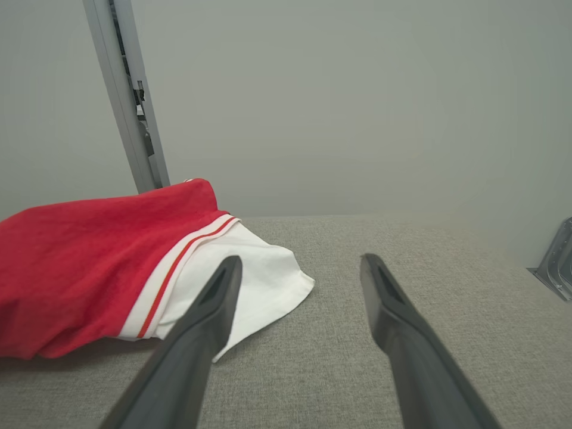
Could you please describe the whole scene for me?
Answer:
A crumpled red and white piece of fabric lies on the left side of a grey, textured surface, with two dark gripper fingers reaching in from the bottom. Behind it is a plain pale grey wall or panel with a metal rail at the upper left. Part of a dark grey object is visible at the right edge.
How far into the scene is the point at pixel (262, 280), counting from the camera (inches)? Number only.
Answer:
9.4
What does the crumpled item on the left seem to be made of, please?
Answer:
It seems to be made of soft fabric.
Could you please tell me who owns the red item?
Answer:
I'm sorry, but I can't tell who owns it from the photo.
